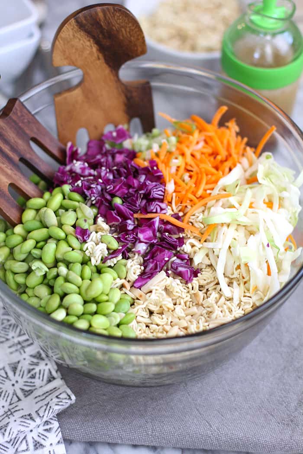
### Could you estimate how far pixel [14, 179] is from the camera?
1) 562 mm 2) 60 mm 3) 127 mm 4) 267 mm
1) 562 mm

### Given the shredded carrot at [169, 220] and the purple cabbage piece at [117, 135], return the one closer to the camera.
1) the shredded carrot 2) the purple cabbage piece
1) the shredded carrot

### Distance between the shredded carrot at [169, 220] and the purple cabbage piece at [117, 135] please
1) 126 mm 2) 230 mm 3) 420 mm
1) 126 mm

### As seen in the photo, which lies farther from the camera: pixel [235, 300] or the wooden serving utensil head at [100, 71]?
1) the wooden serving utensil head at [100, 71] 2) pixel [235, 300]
1) the wooden serving utensil head at [100, 71]

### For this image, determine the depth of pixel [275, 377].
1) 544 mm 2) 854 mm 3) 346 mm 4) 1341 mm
1) 544 mm

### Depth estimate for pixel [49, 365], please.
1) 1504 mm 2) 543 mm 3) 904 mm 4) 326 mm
2) 543 mm

